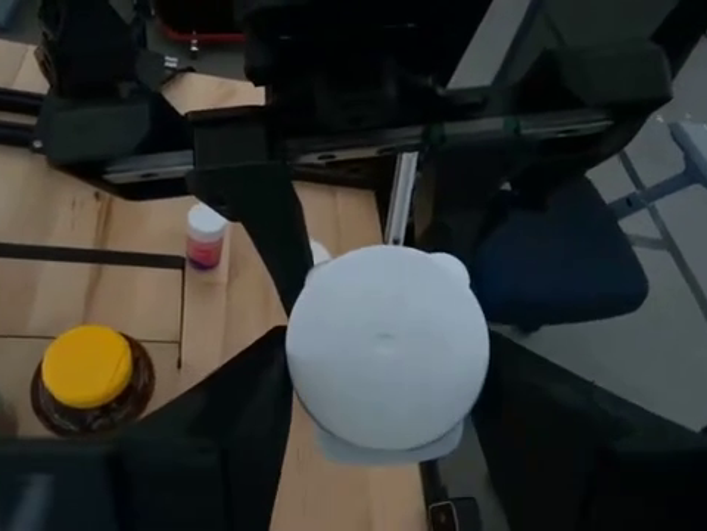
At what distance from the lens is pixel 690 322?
193.9 centimetres

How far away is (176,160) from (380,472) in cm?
40.0

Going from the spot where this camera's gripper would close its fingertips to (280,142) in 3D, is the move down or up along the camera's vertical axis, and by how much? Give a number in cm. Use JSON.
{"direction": "up", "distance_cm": 5.9}

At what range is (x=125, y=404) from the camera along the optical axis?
0.927ft

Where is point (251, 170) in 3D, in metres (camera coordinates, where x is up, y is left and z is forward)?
(0.028, 0.030, 0.138)

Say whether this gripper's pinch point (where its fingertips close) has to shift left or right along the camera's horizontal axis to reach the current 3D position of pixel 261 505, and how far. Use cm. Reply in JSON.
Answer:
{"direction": "left", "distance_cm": 2.2}

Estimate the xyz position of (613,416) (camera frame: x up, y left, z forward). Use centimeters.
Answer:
(-2.1, -3.6, 6.6)

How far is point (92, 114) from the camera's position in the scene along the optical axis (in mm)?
136

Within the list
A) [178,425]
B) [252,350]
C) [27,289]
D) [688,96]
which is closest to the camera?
[178,425]

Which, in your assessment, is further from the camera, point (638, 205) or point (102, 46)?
point (638, 205)

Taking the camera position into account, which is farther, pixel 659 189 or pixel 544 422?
pixel 659 189

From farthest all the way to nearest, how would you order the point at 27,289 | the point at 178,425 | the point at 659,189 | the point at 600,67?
1. the point at 659,189
2. the point at 27,289
3. the point at 600,67
4. the point at 178,425

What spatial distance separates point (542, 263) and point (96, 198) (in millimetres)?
891

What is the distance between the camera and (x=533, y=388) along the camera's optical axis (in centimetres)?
7.6

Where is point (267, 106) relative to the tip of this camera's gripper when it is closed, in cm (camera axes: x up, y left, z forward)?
(6.9, 3.4, 3.7)

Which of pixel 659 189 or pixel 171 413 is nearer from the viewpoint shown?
pixel 171 413

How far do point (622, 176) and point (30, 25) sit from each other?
2632mm

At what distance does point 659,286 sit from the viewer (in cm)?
199.9

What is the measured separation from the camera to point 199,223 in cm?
46.7

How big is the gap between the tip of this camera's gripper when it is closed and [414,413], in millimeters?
22

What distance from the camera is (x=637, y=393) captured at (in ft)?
5.41

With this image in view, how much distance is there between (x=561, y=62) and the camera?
0.450ft

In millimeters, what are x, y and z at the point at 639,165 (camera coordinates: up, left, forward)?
(501, -1444, 2433)

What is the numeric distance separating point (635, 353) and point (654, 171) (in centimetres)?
116.0

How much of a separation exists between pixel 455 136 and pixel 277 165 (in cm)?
5.5

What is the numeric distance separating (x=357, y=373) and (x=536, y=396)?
32 millimetres

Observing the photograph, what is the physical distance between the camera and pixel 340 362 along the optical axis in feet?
0.30
